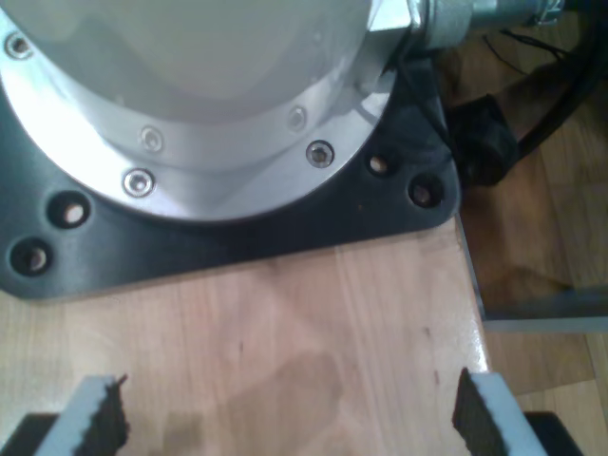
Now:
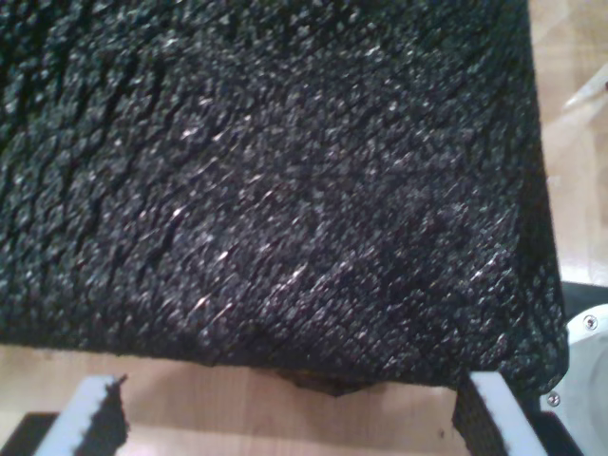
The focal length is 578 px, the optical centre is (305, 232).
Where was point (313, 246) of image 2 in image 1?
out of view
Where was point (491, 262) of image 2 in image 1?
out of view
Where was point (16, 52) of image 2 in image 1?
out of view
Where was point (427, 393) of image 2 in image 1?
out of view
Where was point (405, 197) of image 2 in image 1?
out of view
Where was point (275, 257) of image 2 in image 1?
out of view
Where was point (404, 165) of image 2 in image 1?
out of view
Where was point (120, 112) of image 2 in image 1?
out of view
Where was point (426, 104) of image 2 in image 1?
out of view
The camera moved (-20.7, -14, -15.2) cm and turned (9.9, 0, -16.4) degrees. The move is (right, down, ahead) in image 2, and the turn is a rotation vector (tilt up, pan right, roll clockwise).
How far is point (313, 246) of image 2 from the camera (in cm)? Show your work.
In image 1: out of view, so can't triangulate
Depth by eye ~ 25.2 cm
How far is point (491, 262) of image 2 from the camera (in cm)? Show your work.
In image 1: out of view, so can't triangulate
Depth by eye ~ 26.3 cm
